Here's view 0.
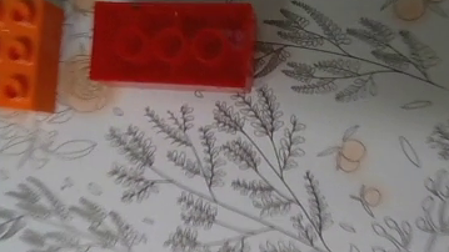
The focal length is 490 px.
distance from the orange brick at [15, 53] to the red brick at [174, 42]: 71 mm
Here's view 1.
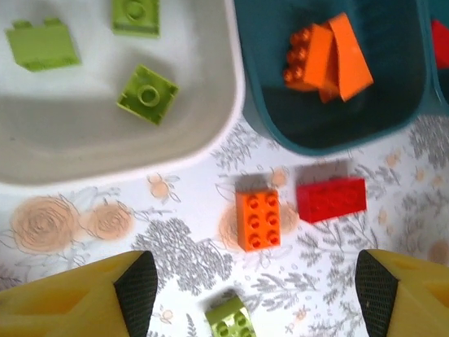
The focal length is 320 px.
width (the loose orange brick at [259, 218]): 36 mm
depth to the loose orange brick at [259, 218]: 260 mm
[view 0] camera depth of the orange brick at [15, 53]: 207 mm
